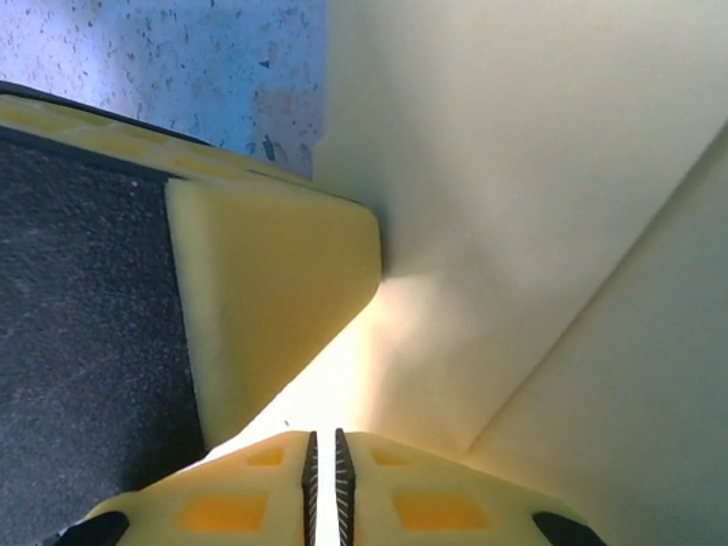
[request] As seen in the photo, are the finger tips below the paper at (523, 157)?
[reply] yes
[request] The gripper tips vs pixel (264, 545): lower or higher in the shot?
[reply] higher
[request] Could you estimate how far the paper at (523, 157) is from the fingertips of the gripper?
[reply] 2.3 in
